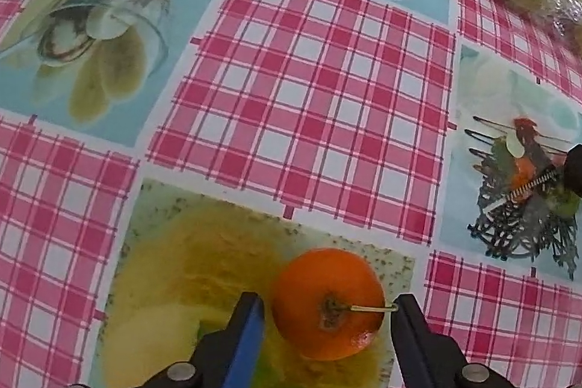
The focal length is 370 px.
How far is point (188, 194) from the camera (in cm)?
13.6
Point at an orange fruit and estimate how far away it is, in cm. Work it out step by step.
Position in the image: (316, 290)
Edge pixels: (302, 253), (353, 354)
Size in the image = √((353 − 302)² + (354 − 253)²) = 113 px
Actual size ≈ 3.6 cm
Distance from the camera = focal length × actual size / size in the image = 370 × 3.6 / 113 = 11.8 cm
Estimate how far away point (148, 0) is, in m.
0.152
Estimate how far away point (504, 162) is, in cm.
17.6
